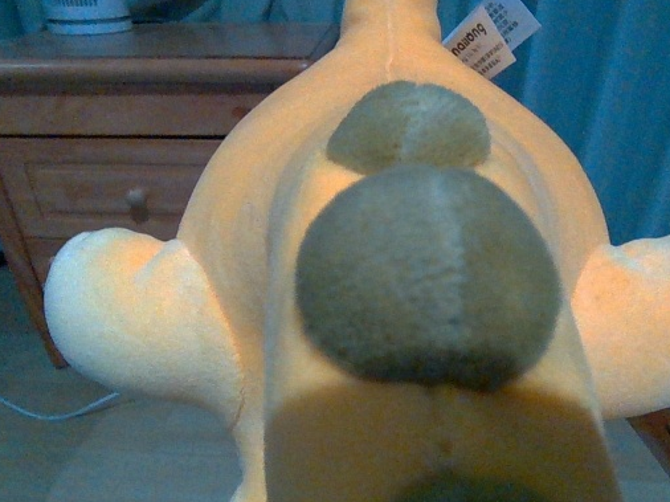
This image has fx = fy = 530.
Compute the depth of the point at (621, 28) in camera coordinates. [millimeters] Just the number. 821
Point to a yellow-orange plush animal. (413, 298)
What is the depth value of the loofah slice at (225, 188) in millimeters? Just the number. No loofah slice visible
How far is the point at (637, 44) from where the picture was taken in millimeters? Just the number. 828
